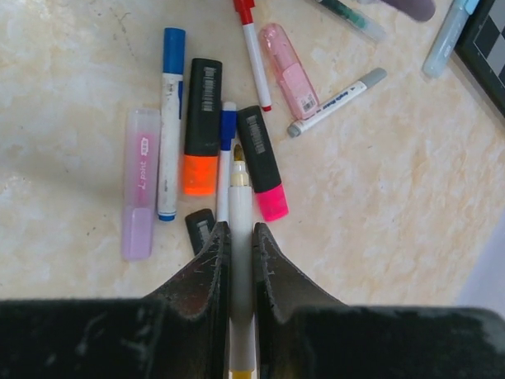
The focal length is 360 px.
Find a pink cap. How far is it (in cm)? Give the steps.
Position in the image: (270, 199)
Opposite edges: (260, 208), (285, 200)
Apparent size = sqrt((285 - 260)**2 + (208 - 200)**2) = 26 px
Physical size ~ 2.5 cm
Distance from the camera = focal length * physical size / apparent size = 360 * 2.5 / 26 = 34.6 cm
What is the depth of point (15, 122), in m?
0.228
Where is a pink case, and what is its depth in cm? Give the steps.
Position in the image: (291, 77)
Opposite edges: (266, 26), (310, 116)
Apparent size = sqrt((310 - 266)**2 + (116 - 26)**2) = 100 px
Physical size ~ 8.4 cm
Distance from the camera = focal length * physical size / apparent size = 360 * 8.4 / 100 = 30.2 cm
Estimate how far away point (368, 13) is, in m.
0.339
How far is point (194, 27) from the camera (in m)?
0.266
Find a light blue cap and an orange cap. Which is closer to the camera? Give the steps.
Light blue cap: pixel (175, 35), depth ~ 24.9 cm
Orange cap: pixel (199, 164), depth ~ 28.0 cm
Comparison: 24.9 < 28.0
Answer: light blue cap
